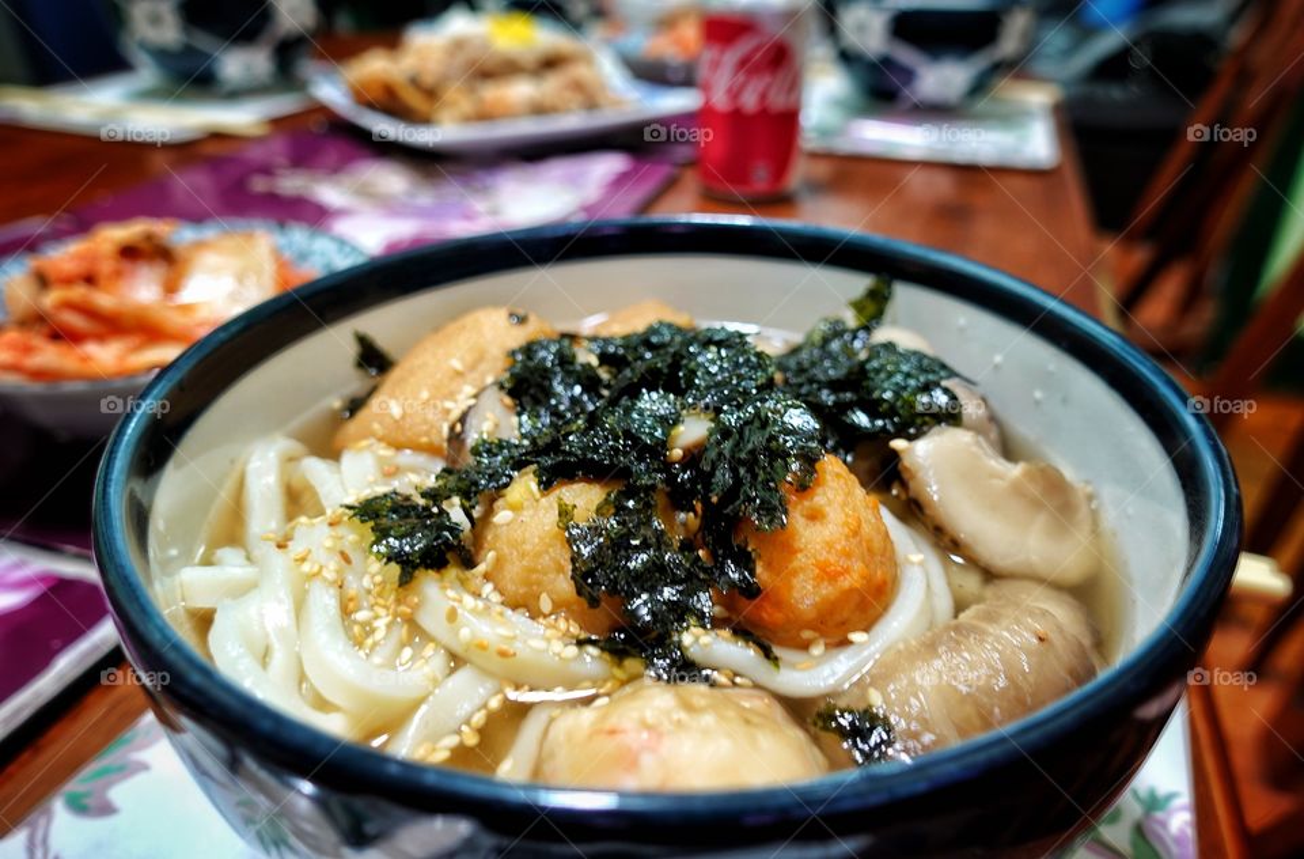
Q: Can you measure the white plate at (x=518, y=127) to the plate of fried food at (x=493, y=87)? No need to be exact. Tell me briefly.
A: approx 8 centimetres
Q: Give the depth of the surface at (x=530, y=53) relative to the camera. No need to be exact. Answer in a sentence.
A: It's about 85 centimetres away.
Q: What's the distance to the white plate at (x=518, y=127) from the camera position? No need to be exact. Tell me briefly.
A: 75 centimetres or so.
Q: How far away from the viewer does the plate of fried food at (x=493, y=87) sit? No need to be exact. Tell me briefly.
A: Estimated at 81 centimetres.
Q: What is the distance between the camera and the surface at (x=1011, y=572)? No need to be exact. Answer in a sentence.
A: The depth is 36 centimetres.
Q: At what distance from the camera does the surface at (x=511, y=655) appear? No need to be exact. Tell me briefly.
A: 32 centimetres or so.
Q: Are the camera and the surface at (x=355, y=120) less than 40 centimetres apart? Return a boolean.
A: False
